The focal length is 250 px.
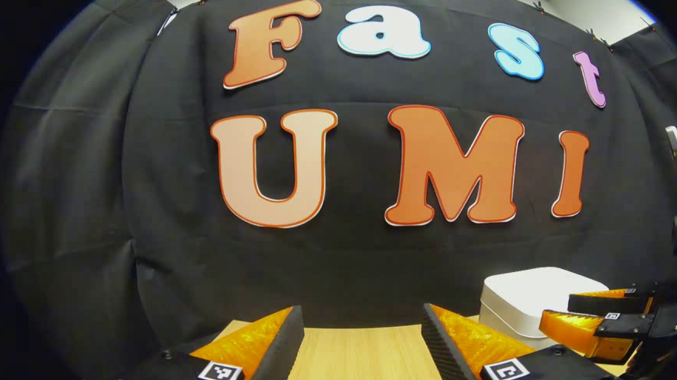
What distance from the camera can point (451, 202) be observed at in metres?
0.56

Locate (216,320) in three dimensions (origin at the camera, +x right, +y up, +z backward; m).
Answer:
(-0.388, -0.441, -0.594)

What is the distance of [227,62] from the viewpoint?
53.1 cm

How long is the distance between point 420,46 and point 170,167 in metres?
0.74

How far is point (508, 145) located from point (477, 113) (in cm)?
12.9

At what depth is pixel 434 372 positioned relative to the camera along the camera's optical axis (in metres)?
0.40

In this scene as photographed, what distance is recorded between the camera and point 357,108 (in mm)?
540

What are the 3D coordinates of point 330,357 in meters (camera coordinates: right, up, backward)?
(-0.033, -0.494, -0.509)

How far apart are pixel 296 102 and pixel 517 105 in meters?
0.60

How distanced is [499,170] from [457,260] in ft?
0.97

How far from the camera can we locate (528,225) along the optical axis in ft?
1.81

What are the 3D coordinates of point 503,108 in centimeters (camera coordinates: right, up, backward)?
(44.0, 26.4, -53.1)

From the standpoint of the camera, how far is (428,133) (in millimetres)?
541

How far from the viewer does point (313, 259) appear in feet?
1.90

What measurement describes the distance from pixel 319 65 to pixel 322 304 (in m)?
0.69

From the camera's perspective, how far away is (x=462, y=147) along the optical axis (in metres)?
0.55

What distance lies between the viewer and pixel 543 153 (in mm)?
534

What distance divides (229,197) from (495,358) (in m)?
0.60
